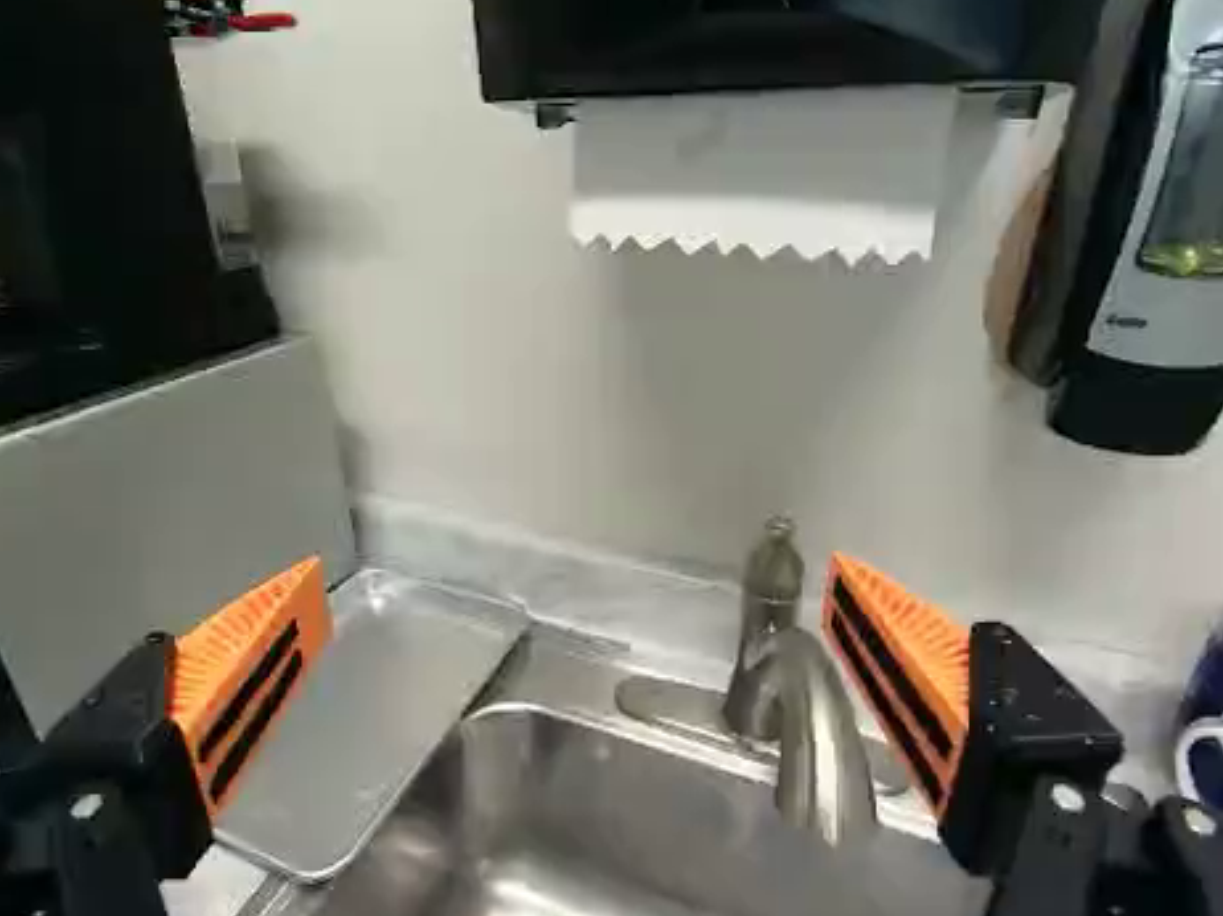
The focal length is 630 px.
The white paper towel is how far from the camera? 31.6cm
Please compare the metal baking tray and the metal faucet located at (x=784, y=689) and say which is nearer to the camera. the metal faucet
